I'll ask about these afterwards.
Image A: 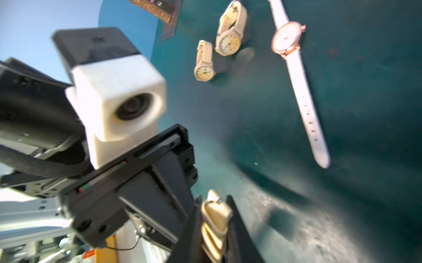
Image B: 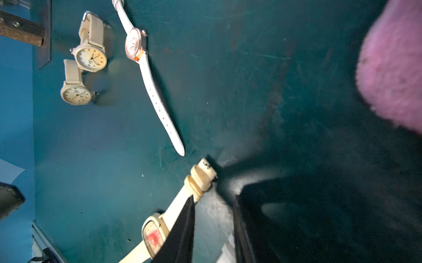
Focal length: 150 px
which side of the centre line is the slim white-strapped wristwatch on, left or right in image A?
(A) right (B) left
A
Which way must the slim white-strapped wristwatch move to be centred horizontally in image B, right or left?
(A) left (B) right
B
